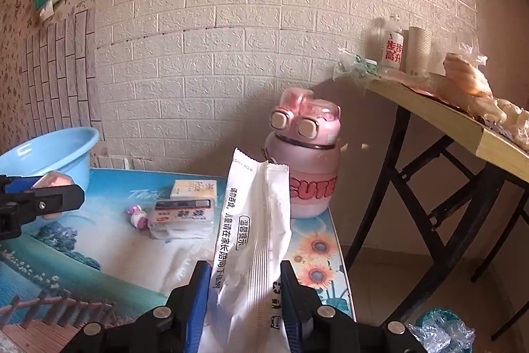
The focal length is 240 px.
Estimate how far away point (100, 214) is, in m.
0.300
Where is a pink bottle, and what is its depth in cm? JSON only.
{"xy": [305, 124], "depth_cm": 23.9}
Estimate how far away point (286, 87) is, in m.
0.644
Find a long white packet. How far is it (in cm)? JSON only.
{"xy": [242, 347], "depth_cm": 8.8}
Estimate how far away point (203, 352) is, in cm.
8.7
